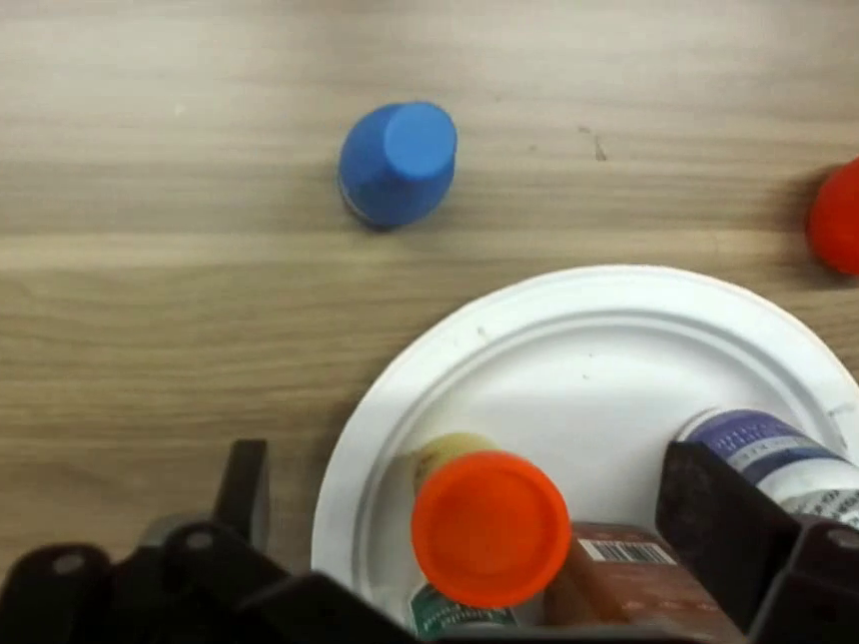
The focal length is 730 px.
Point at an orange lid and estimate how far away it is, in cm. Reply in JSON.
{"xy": [492, 517], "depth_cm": 23.6}
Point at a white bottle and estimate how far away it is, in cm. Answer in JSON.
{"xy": [808, 479], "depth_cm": 21.6}
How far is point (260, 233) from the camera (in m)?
0.273
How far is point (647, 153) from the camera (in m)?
0.269
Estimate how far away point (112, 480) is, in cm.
29.0
